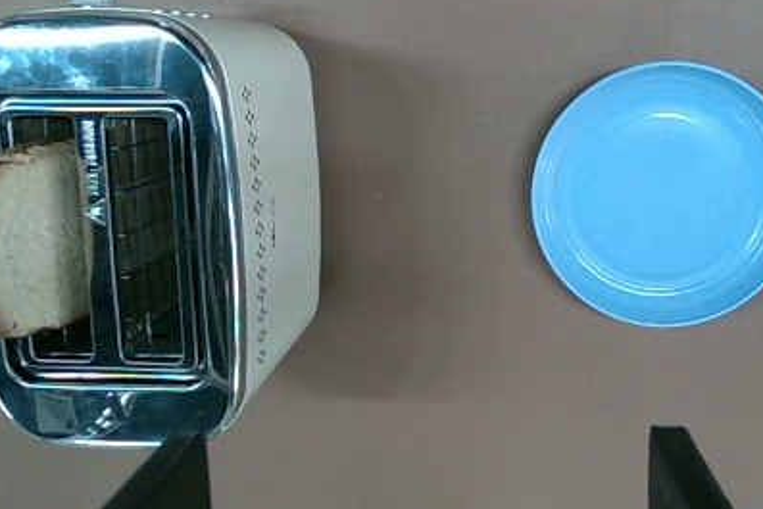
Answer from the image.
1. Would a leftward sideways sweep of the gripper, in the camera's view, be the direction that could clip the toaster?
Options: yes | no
yes
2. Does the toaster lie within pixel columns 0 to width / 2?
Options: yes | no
yes
